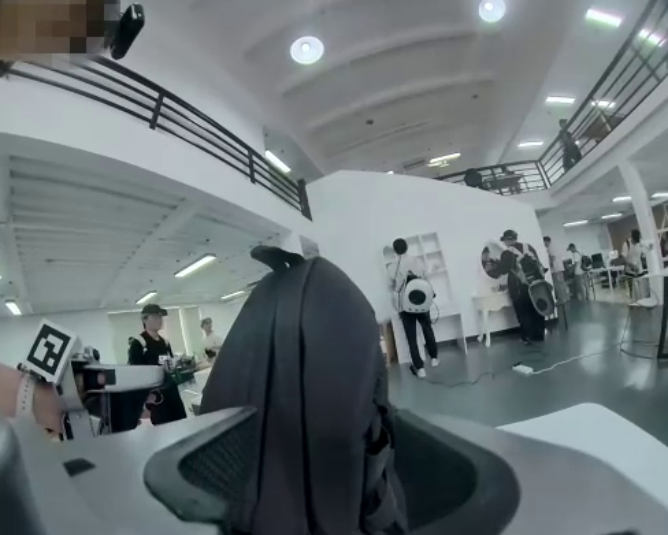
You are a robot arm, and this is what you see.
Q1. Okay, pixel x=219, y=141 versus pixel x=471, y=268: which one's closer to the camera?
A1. pixel x=219, y=141

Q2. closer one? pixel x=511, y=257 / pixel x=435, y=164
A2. pixel x=511, y=257

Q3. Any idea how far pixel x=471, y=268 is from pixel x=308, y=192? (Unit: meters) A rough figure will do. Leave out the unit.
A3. 3.3

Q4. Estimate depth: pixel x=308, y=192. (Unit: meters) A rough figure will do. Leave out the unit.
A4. 4.2

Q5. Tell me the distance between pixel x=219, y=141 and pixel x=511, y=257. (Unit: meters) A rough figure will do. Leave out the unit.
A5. 4.1

